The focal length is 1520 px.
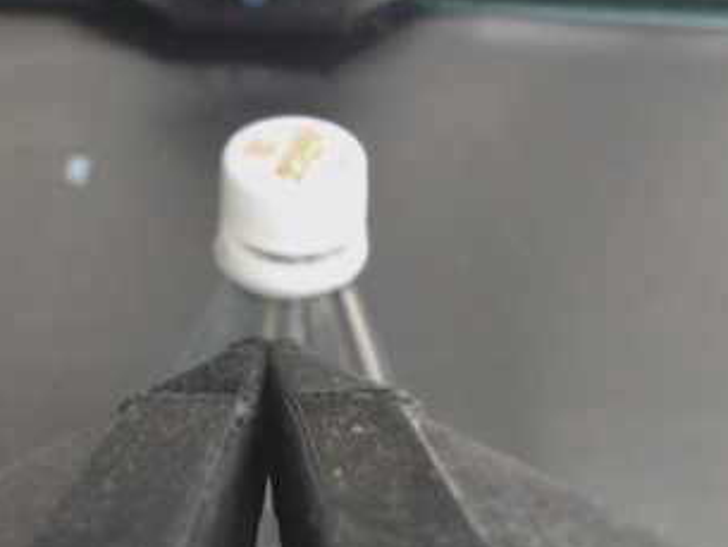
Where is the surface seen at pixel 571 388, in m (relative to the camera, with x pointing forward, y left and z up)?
(0.484, -0.065, -0.036)

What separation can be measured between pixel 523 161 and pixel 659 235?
0.226 ft

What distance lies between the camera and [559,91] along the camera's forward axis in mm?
662

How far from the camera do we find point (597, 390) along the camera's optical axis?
1.586ft

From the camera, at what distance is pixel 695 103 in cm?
65.7

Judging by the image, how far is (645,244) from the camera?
0.560m

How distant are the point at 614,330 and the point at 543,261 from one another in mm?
46

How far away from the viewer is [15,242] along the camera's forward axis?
0.541m

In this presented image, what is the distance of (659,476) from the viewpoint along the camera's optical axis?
45.0cm

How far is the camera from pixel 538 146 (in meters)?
0.618

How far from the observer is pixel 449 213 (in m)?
0.572

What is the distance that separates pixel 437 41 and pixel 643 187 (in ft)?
0.477

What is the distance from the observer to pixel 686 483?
0.448 metres

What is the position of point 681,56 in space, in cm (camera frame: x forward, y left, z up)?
(69.6, -14.3, 9.8)

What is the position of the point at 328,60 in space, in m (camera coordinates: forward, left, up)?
(0.680, 0.016, 0.094)

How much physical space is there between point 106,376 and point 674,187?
243 millimetres
